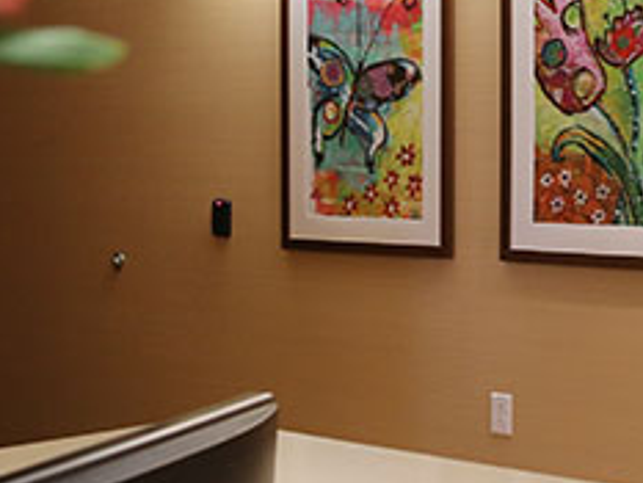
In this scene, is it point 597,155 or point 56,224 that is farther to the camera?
point 56,224

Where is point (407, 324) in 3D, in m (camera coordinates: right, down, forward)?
(0.24, 0.23, 4.60)

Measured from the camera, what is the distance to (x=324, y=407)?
15.9 ft

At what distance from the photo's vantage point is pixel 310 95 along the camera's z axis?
4.80 m

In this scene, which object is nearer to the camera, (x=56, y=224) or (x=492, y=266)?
(x=492, y=266)

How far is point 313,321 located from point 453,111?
2.67 feet

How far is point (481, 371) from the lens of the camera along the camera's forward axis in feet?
14.6

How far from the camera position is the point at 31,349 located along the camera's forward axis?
5750 mm

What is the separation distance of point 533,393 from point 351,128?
94cm

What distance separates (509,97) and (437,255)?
1.66 ft

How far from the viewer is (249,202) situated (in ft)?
16.5

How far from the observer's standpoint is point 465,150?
4.43 metres

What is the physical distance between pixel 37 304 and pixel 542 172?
2.20 meters

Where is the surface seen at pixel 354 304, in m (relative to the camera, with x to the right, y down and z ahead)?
(0.10, 0.18, 4.72)

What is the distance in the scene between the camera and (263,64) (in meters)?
4.96

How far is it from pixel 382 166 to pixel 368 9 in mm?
450

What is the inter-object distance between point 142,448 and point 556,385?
3.08m

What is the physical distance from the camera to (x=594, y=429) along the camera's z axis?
420 centimetres

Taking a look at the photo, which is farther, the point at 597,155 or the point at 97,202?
the point at 97,202

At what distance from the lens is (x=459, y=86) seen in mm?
4425

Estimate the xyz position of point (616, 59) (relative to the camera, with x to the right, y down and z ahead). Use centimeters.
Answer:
(73, -45, 403)
